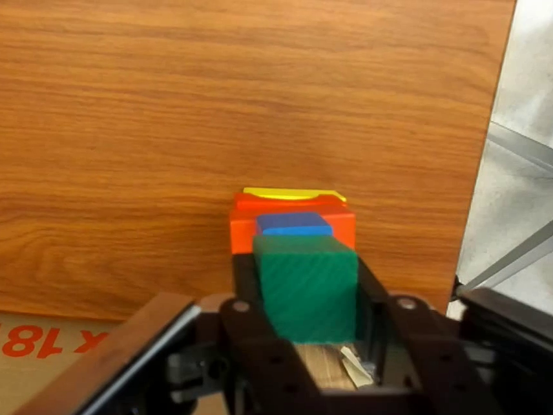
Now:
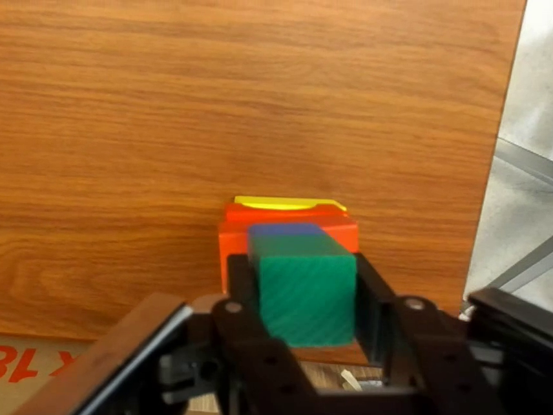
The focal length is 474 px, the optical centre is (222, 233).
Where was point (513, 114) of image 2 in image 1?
[514, 101]
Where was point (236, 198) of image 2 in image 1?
[244, 189]
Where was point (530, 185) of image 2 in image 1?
[529, 171]
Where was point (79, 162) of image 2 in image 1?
[99, 157]
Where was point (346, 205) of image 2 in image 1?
[346, 196]
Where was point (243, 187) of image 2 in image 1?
[251, 179]
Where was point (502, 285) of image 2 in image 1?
[500, 269]
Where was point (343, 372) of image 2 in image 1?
[343, 349]
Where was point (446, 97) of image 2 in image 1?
[440, 96]
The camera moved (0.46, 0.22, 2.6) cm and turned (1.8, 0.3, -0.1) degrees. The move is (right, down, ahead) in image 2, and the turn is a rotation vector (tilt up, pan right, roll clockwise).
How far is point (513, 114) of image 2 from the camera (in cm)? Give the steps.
Match in image 1: (514, 101)
Lens distortion: small
With the camera's turn undone = (514, 101) rotated by (-1.8, -0.3, 0.1) degrees = (508, 118)
Shift in x = 508 − 513 = -5 px, too small to triangulate
Depth ≈ 104.8 cm
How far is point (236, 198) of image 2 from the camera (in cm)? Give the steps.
Match in image 1: (244, 189)
Lens distortion: small
With the camera's turn undone = (244, 189) rotated by (-1.8, -0.3, 0.1) degrees = (242, 204)
Shift in x = 242 − 236 = 6 px, too small to triangulate
Depth ≈ 29.6 cm
